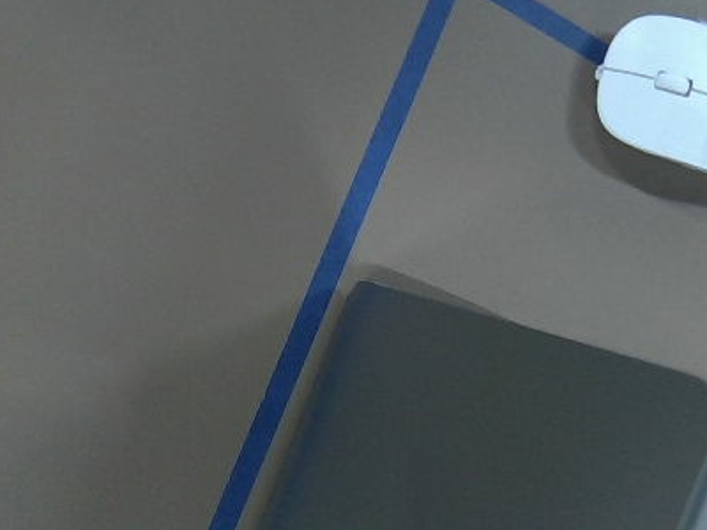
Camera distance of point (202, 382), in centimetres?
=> 31.3 centimetres.
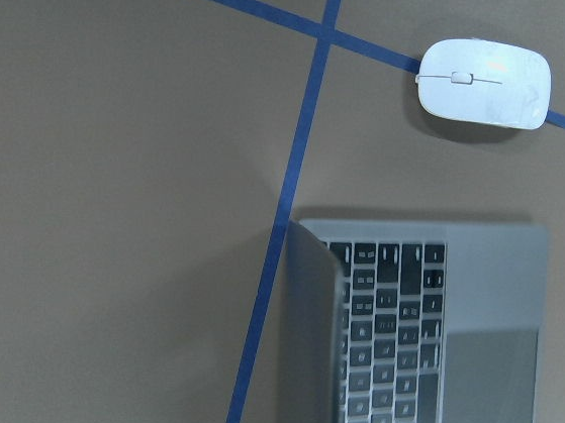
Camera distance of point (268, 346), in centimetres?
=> 33.1 centimetres.
